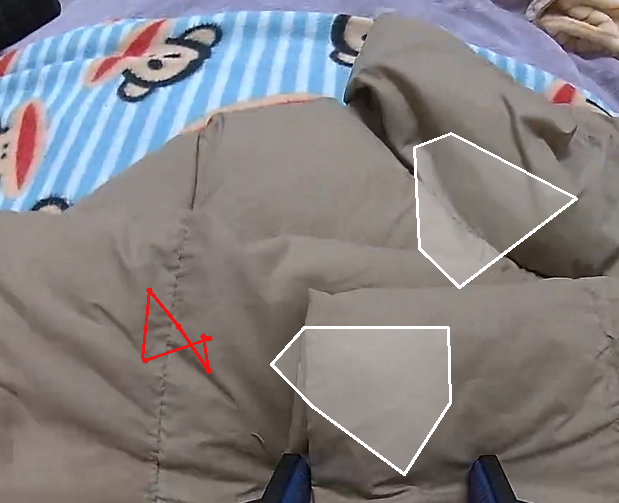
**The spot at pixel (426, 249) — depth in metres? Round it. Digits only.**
0.14

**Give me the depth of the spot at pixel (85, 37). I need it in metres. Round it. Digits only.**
0.25

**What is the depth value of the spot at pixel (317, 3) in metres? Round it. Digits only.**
0.32

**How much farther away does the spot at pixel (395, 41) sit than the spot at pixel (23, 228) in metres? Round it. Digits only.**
0.06

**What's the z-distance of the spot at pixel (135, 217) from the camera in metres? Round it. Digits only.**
0.13

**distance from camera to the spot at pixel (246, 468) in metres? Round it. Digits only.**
0.10

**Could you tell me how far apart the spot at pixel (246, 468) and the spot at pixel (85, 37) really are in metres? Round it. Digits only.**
0.29

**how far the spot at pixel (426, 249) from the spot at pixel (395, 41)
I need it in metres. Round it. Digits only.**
0.10

